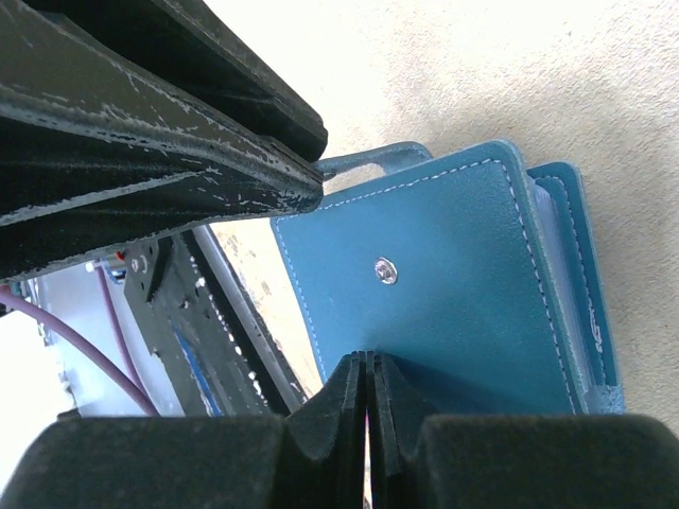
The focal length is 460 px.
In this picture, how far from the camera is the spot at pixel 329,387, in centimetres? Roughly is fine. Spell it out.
ten centimetres
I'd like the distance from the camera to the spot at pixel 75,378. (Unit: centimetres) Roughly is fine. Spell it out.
sixty-eight centimetres
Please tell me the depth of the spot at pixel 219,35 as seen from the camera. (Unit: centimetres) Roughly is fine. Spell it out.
nine centimetres
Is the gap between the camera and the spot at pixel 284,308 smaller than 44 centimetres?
yes
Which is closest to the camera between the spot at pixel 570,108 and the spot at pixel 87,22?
the spot at pixel 87,22
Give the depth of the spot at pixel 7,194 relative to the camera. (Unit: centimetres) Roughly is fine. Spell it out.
nine centimetres
